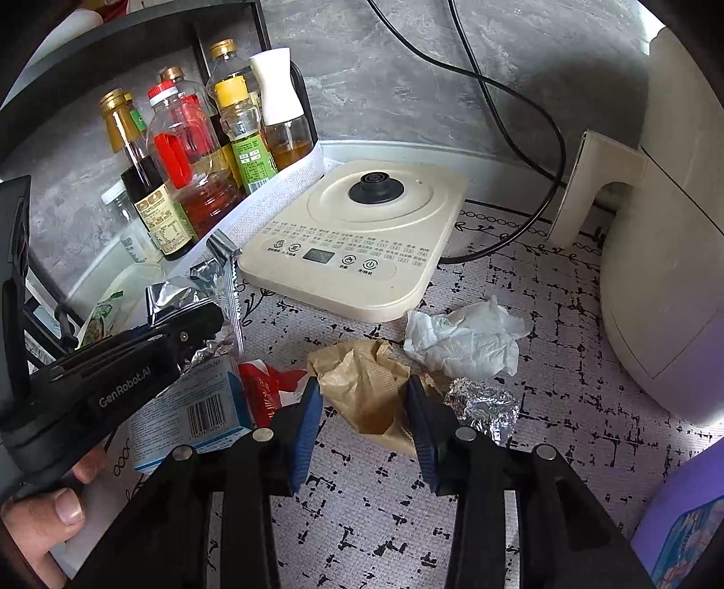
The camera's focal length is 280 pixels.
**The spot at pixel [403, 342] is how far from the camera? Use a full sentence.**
The estimated depth of the spot at pixel [403, 342] from the camera is 18.8 cm.

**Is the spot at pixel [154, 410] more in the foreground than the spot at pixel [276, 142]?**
yes

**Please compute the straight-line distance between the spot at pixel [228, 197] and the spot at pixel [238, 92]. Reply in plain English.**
Straight-line distance, the spot at pixel [228, 197] to the spot at pixel [238, 92]: 12.7 cm.

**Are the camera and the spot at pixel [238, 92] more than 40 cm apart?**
no

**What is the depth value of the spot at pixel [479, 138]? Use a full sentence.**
The camera depth at the spot at pixel [479, 138] is 25.1 cm.

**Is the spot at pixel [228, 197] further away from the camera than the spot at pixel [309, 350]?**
yes

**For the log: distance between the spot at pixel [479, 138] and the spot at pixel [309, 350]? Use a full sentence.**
From the spot at pixel [479, 138] to the spot at pixel [309, 350] it is 28.7 cm.

